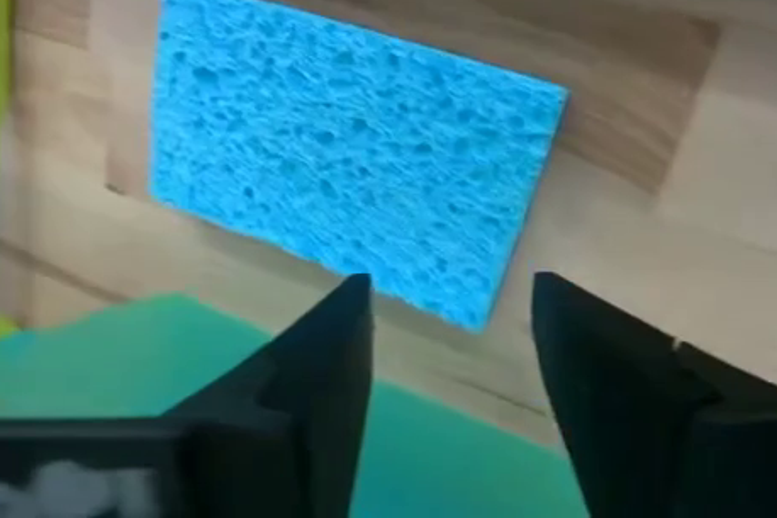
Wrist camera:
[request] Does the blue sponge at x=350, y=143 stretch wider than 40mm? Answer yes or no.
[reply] Yes
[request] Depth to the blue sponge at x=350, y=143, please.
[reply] That's 133mm.
